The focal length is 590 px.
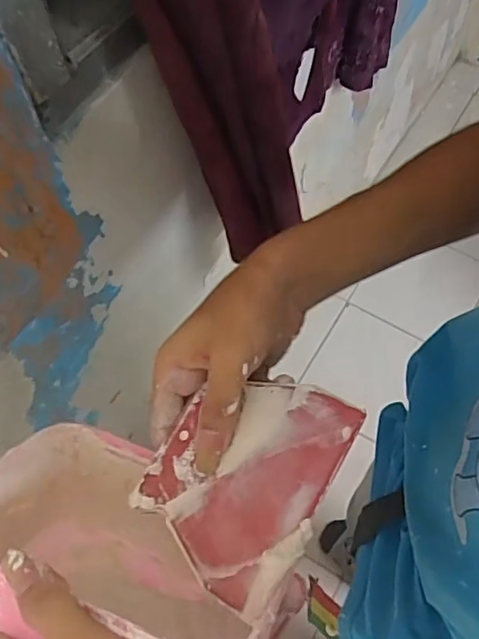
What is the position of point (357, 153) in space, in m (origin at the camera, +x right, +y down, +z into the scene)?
(0.293, -0.408, 1.433)

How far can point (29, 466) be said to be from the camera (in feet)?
1.313

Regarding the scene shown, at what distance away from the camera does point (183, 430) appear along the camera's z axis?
37.4 centimetres

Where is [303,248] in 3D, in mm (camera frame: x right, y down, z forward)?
(41, -45, 372)

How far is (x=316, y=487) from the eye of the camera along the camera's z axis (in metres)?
0.324

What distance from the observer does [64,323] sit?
66.9 centimetres

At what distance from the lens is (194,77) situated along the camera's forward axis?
56.4cm

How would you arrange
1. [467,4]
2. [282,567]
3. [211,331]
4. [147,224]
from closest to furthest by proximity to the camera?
[282,567]
[211,331]
[147,224]
[467,4]

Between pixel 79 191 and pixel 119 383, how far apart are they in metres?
0.333

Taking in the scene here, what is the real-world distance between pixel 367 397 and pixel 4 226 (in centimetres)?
51.6

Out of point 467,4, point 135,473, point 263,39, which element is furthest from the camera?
point 467,4

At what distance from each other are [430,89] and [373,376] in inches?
53.09

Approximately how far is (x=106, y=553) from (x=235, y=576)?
12.2 cm

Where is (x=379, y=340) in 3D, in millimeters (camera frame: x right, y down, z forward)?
(194, 29, 802)

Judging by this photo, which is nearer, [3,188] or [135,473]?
[135,473]

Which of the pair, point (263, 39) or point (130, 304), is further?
point (130, 304)

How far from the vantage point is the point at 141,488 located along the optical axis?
0.371 m

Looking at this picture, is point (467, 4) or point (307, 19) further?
point (467, 4)

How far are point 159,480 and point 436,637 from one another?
0.794ft

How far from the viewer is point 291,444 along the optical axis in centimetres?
34.0

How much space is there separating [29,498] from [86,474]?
0.123ft

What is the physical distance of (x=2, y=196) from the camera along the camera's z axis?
19.86 inches

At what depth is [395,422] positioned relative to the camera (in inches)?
21.28
